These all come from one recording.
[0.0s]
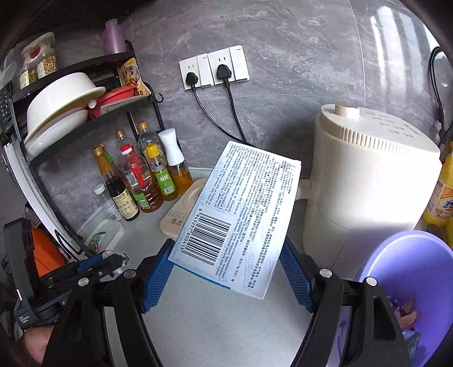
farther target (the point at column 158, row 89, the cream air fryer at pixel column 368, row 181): point at column 158, row 89
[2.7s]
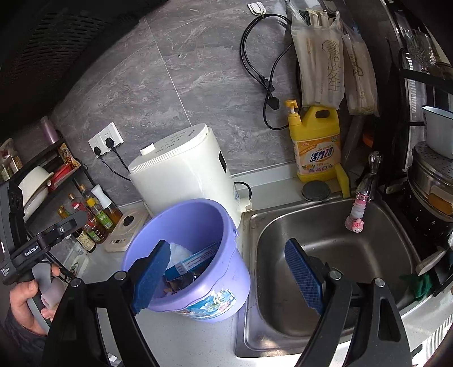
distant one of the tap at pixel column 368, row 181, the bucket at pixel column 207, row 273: tap
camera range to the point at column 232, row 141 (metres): 0.51
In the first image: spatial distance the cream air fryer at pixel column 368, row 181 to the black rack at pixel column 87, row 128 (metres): 0.49
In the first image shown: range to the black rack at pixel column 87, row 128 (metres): 0.27
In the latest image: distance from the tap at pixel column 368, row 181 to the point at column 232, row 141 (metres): 0.38
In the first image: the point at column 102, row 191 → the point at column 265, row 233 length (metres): 0.53
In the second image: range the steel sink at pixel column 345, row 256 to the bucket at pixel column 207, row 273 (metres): 0.45
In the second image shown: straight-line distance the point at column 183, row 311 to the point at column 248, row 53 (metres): 0.56
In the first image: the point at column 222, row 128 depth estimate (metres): 0.44
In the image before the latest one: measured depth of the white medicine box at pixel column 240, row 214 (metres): 0.11
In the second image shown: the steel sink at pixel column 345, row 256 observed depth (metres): 0.40
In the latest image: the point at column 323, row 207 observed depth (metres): 0.41
